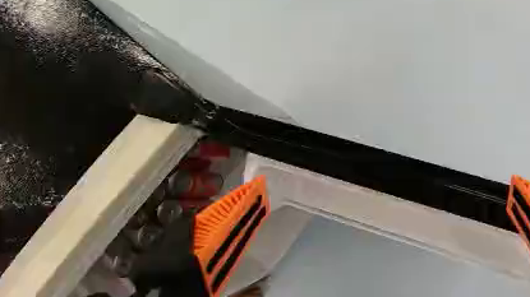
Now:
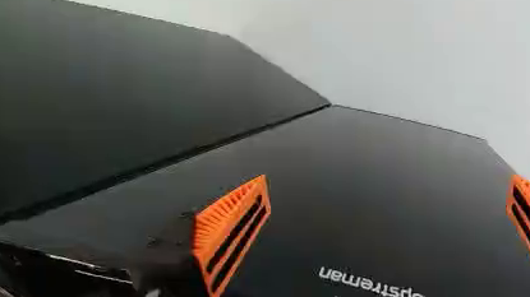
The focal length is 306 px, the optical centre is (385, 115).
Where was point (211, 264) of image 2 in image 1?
on the gripper
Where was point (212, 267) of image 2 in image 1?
on the gripper
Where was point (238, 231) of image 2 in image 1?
on the gripper
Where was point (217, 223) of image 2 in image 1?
on the gripper
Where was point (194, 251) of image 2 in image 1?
on the gripper
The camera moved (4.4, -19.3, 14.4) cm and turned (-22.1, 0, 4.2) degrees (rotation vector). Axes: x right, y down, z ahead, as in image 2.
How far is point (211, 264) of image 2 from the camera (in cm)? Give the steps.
Same point in image 1: it moves with the camera, so can't triangulate
Depth by eye ≈ 12.6 cm
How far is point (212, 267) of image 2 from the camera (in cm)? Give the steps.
Same point in image 1: it moves with the camera, so can't triangulate
Depth by eye ≈ 12.7 cm
